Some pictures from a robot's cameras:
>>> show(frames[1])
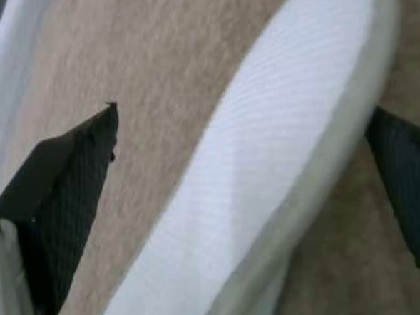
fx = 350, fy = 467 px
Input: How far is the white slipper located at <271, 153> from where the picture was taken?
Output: 14.5cm
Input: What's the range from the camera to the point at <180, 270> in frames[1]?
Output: 17.4cm
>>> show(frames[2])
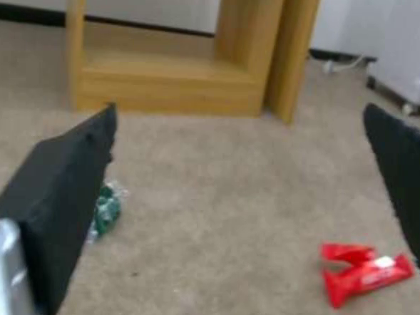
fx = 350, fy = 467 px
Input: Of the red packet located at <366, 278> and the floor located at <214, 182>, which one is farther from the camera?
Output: The floor
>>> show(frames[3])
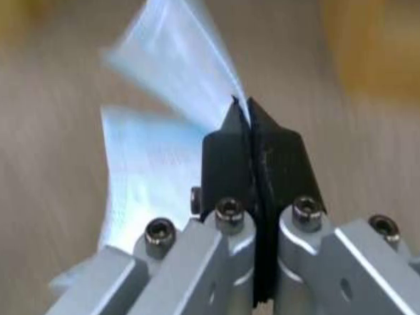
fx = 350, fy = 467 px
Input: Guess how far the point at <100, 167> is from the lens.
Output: 44.3cm
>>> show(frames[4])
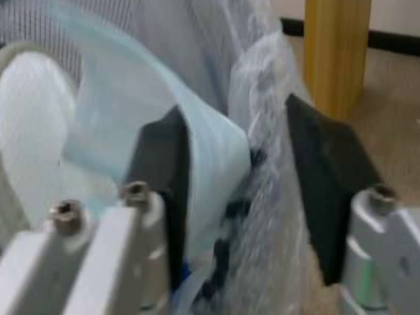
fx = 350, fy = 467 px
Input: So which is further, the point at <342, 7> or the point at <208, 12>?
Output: The point at <342, 7>
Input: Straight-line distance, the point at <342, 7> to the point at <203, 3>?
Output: 55.0cm
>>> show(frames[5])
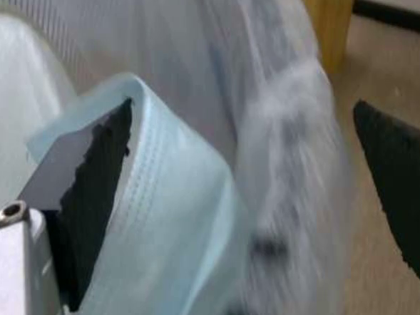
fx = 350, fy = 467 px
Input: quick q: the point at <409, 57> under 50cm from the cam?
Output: Nope
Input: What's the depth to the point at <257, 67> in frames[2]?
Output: 108.9cm
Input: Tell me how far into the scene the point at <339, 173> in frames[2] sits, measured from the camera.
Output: 96.0cm
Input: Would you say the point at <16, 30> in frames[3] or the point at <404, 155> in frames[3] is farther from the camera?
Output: The point at <16, 30> in frames[3]
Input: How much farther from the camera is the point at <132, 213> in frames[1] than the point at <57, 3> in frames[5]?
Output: 8.3cm
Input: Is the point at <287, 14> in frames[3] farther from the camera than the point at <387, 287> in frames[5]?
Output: Yep
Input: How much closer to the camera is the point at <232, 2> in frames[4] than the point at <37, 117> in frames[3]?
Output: 32.0cm
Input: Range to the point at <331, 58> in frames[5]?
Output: 79.0cm
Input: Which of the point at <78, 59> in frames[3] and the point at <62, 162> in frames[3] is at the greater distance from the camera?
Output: The point at <78, 59> in frames[3]
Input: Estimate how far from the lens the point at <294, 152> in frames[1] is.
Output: 13.2cm
